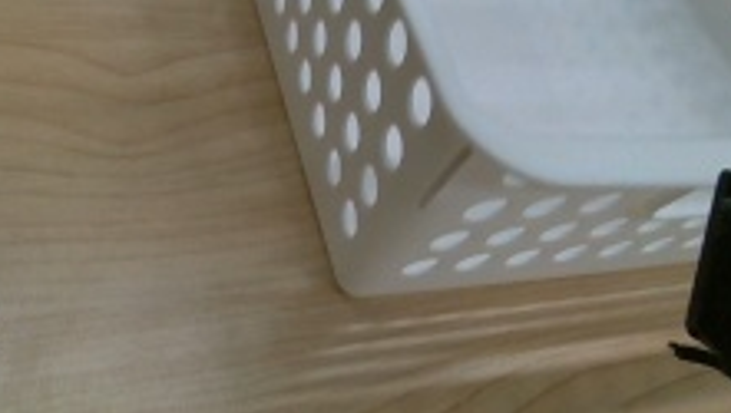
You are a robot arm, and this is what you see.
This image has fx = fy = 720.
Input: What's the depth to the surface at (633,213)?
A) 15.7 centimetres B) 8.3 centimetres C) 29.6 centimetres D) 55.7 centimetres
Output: A) 15.7 centimetres
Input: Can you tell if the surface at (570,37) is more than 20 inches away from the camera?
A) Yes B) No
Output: B) No
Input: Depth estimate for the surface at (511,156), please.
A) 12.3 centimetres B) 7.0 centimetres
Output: A) 12.3 centimetres
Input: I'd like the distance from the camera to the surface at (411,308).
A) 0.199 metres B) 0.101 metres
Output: A) 0.199 metres
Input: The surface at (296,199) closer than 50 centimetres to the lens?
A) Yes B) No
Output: A) Yes
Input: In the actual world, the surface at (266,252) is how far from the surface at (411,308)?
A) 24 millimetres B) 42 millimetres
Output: B) 42 millimetres
